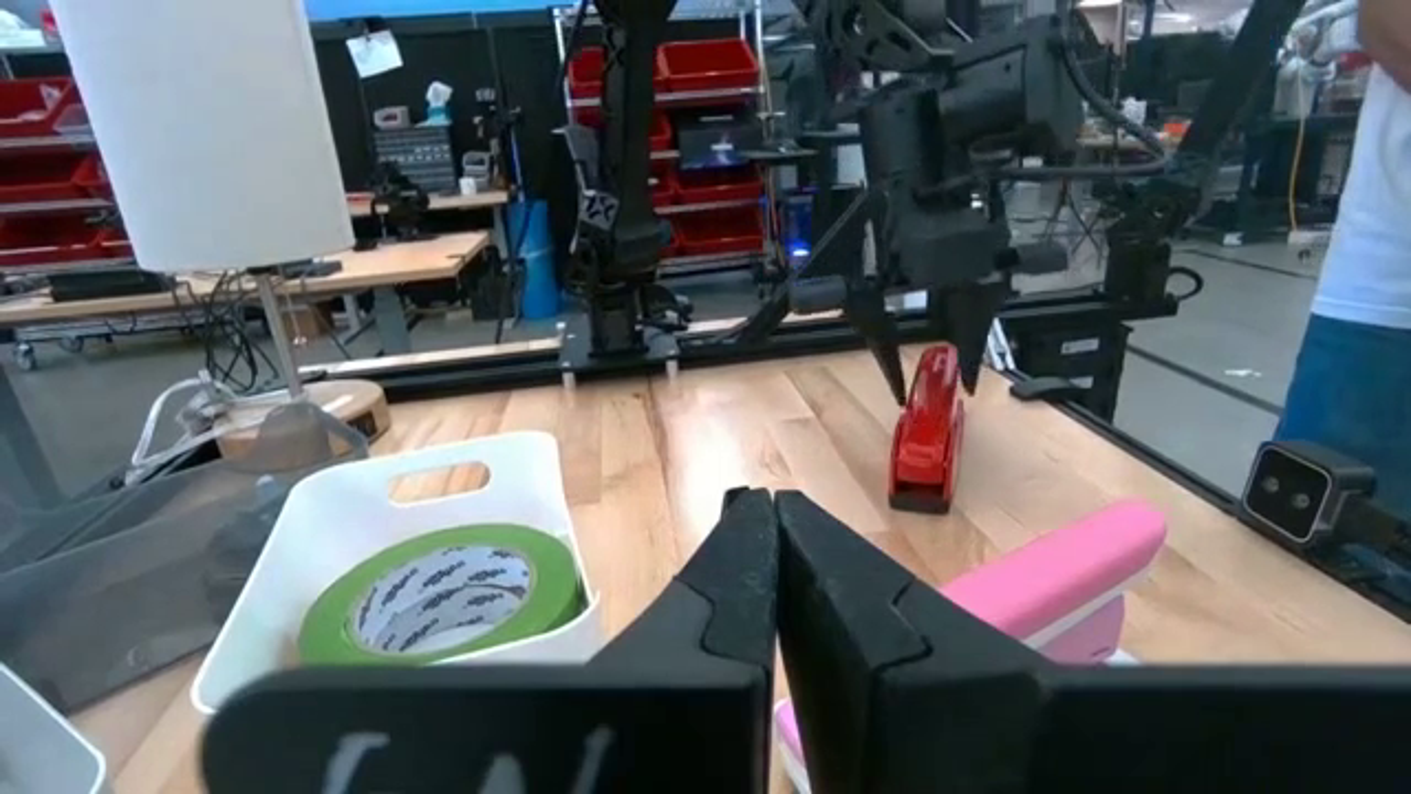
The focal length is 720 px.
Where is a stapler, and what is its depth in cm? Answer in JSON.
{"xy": [933, 415], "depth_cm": 47.8}
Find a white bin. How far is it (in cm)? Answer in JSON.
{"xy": [340, 521], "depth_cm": 38.6}
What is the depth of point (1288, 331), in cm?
318.2
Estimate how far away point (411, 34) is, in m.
4.10
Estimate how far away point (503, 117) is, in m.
4.17
